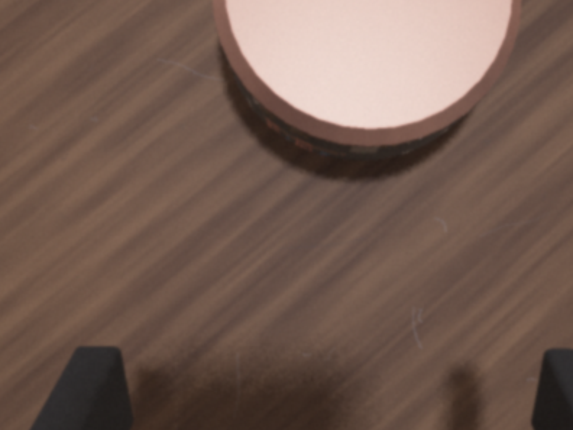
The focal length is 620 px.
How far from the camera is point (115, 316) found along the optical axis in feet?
0.64

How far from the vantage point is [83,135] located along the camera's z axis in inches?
7.78

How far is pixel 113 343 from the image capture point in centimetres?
19.3

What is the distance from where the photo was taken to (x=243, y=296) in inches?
7.61

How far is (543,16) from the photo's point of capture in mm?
196

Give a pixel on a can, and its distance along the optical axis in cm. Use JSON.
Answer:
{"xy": [365, 2], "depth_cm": 16.2}

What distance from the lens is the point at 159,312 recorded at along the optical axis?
194mm

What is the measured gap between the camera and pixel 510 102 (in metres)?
0.20
